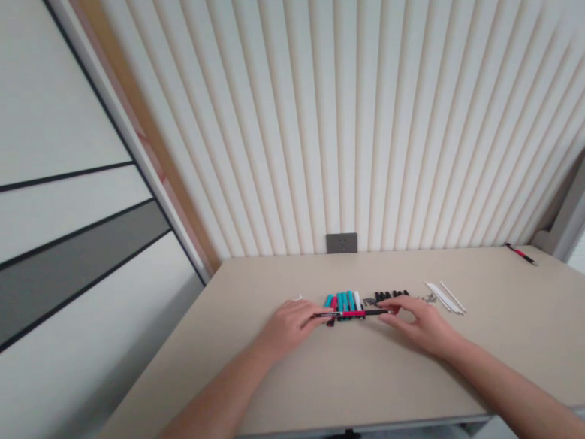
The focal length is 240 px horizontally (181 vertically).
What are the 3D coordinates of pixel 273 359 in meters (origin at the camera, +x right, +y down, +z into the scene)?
(-0.026, 0.268, 0.350)

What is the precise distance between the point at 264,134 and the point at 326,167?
6.03 inches

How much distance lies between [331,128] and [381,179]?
188mm

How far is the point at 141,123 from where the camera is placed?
52.7 centimetres

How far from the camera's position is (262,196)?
602 millimetres

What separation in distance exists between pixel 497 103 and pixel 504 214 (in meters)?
0.381

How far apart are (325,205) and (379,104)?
1.002 feet

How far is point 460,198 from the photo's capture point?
1.825 feet

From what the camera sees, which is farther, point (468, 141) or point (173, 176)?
point (173, 176)

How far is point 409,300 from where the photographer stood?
13.86 inches

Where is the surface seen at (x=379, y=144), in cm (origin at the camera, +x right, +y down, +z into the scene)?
(19.1, -21.9, 50.2)

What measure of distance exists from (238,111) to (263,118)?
4.7 cm

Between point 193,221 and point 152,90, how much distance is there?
1.178 feet

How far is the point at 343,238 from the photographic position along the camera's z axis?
65.4 cm

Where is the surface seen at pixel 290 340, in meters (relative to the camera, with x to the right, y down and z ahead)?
(-0.002, 0.243, 0.361)

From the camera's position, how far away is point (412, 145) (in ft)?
1.615

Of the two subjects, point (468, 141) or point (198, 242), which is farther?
point (198, 242)

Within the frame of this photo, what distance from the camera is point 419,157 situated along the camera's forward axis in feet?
1.665

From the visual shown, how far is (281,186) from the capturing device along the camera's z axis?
584mm

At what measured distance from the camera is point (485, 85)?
0.407m

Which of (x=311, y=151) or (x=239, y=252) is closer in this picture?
(x=311, y=151)
